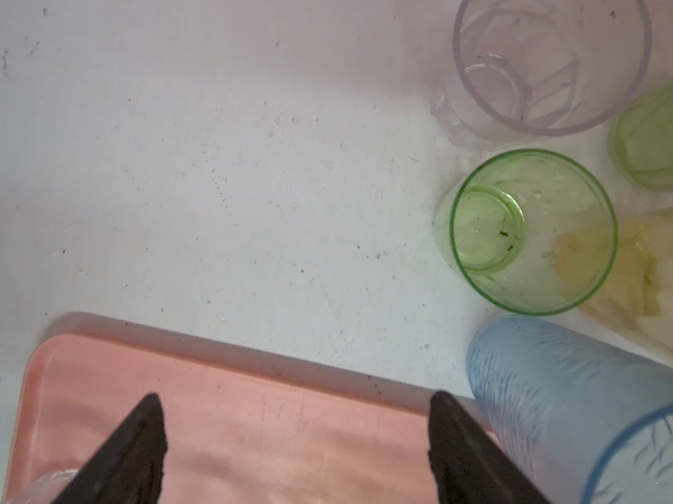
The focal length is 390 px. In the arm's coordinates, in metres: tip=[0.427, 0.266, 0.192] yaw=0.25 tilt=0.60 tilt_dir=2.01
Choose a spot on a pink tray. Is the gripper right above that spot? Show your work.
Pink tray: pixel (294, 462)
Where the gripper would land: (326, 305)
Error right in the picture: about -0.022 m
Error up in the picture: about -0.098 m
Picture right, in the arm's axes = (cos(yaw), sin(yaw)) = (cos(0.25), sin(0.25)) = (0.969, 0.247)
Picture up, in the arm's axes = (-sin(yaw), cos(yaw)) = (-0.247, 0.969)
Move = error right * picture right + error up * picture up = -0.022 * (0.969, 0.247) + (-0.098) * (-0.247, 0.969) = (0.003, -0.100) m
Goal = tip + move = (0.427, 0.266) + (0.003, -0.100) = (0.430, 0.166) m
Distance to move = sqrt(0.003^2 + (-0.100)^2) = 0.100 m
Lined up (within 0.02 m)? 0.100 >= 0.02, so no
